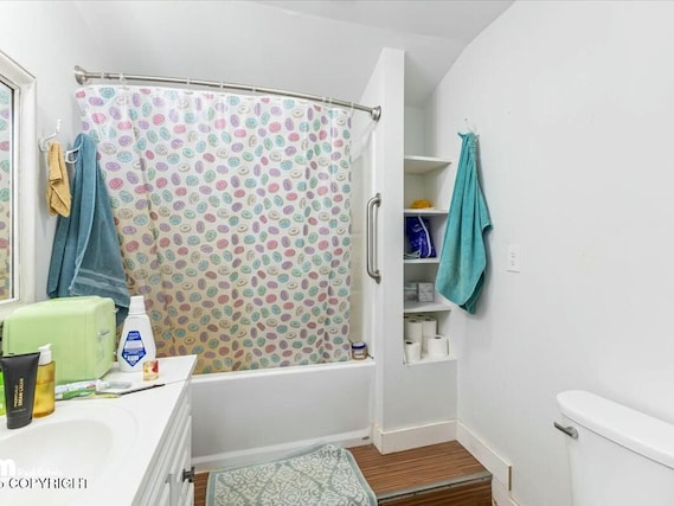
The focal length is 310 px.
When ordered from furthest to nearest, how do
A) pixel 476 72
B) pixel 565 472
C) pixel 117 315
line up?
pixel 476 72 → pixel 117 315 → pixel 565 472

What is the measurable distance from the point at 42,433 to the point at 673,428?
1.55 meters

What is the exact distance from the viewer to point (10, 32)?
0.99 metres

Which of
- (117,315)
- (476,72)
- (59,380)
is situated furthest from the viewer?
(476,72)

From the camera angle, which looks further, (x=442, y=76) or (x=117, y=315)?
(x=442, y=76)

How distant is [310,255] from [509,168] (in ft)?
3.44

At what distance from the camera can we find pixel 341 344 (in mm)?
1778

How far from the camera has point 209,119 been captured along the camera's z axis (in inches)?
61.3

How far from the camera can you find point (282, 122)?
163 centimetres

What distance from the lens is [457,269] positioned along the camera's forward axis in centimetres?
159

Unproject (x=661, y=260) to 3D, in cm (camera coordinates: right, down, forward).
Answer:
(93, 2, 89)

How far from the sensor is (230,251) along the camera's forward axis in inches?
63.3

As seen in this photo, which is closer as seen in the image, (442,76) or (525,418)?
(525,418)

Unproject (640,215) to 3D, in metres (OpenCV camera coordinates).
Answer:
(0.92, -0.11, 0.94)

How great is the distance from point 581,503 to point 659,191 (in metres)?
0.94

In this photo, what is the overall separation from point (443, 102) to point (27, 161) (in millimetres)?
2015

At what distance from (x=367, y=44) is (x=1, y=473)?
2.10 meters

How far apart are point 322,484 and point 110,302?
1167 millimetres

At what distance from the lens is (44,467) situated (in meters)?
0.69

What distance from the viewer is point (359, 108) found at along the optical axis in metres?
1.72

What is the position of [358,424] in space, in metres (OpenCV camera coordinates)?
(0.12, 0.95, 1.73)

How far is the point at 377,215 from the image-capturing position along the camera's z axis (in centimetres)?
177

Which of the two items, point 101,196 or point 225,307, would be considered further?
point 225,307
